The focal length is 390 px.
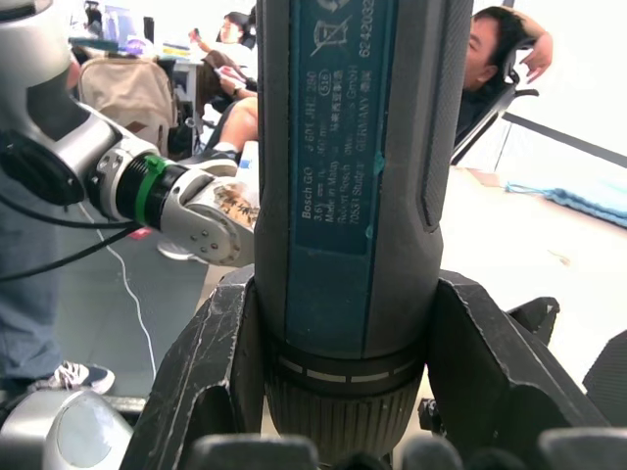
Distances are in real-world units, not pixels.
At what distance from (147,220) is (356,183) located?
257 mm

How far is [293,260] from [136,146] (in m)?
0.272

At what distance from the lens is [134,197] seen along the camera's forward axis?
281 millimetres

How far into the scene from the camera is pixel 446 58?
5.9cm

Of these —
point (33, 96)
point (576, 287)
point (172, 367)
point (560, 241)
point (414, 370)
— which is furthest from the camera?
point (560, 241)

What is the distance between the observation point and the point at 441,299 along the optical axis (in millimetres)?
78

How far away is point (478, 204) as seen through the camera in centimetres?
59.1

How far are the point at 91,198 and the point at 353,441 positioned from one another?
0.279 metres

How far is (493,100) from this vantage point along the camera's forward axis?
1098mm

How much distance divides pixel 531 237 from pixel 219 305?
52.8 centimetres

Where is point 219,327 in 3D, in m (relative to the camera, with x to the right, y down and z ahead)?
(-0.016, 0.017, 0.067)

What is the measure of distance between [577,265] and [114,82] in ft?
3.915

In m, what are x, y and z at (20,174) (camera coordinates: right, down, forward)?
(-0.208, -0.040, 0.274)

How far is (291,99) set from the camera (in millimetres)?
61

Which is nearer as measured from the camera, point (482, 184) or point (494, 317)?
point (494, 317)

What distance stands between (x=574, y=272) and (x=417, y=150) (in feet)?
1.529

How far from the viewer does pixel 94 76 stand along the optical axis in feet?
3.541

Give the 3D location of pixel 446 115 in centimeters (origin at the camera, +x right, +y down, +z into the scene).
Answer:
(2.2, -1.9, 6.2)

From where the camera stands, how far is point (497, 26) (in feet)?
3.482

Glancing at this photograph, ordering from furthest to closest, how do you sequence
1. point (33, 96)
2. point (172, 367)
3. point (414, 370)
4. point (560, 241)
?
point (560, 241) → point (33, 96) → point (414, 370) → point (172, 367)

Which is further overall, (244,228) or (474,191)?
(474,191)

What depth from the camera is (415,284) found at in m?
0.070
